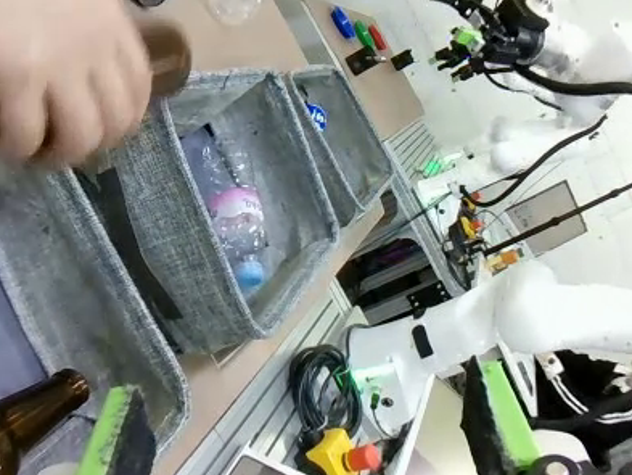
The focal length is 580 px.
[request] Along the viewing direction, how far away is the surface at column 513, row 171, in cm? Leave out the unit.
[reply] 191.3
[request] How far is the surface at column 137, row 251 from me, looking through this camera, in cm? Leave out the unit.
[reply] 42.3
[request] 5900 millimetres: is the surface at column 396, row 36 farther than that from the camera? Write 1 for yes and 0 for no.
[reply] 0
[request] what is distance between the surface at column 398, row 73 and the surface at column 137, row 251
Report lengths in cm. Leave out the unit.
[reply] 233.1
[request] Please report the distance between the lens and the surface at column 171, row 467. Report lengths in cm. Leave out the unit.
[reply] 42.3
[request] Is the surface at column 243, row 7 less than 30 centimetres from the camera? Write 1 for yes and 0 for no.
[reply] 0
